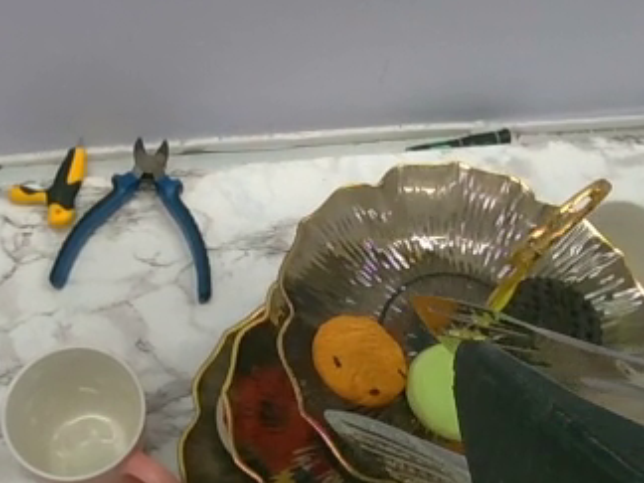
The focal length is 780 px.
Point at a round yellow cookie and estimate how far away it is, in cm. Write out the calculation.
Pixel: (358, 358)
Opposite edges: (323, 324), (395, 396)
Size in pixels = sqrt((395 - 323)^2 + (396 - 324)^2) = 102 px
Actual size: about 4.2 cm
Distance from the camera = focal length * actual size / size in pixels = 780 * 4.2 / 102 = 32.1 cm
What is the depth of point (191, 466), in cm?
51.7
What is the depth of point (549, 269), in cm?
36.1
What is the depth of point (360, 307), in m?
0.343
